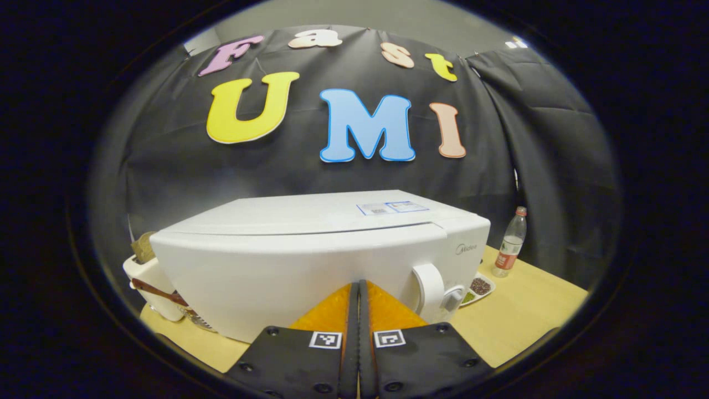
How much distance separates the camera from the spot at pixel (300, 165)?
55.2 cm.
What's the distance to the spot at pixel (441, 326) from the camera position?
6.1 cm.
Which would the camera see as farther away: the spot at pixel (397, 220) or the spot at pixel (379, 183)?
The spot at pixel (379, 183).
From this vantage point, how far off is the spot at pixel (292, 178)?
55.4 cm.
